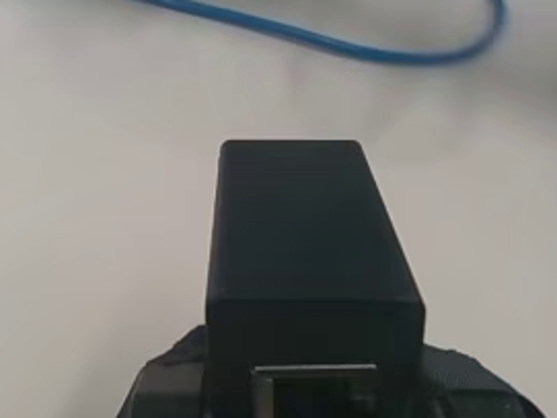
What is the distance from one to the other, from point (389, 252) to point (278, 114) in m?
0.227

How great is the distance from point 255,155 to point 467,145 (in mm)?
230

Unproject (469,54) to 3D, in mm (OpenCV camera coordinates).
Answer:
(87, -70, 385)

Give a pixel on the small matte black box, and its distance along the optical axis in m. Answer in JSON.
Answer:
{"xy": [309, 260], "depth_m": 0.080}

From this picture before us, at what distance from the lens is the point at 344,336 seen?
7.2 centimetres

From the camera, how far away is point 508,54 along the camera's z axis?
1.301 feet

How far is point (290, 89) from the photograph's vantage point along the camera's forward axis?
322 mm

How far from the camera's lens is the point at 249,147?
0.111 m

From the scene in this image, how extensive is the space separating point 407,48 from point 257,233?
11.88 inches

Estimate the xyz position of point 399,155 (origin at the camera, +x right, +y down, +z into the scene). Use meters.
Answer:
(0.044, -0.019, 0.306)

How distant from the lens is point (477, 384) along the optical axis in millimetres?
78

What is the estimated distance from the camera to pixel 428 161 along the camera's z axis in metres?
0.308

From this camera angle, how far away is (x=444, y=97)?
0.348 metres

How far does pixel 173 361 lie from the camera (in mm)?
84

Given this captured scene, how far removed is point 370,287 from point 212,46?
0.267 meters
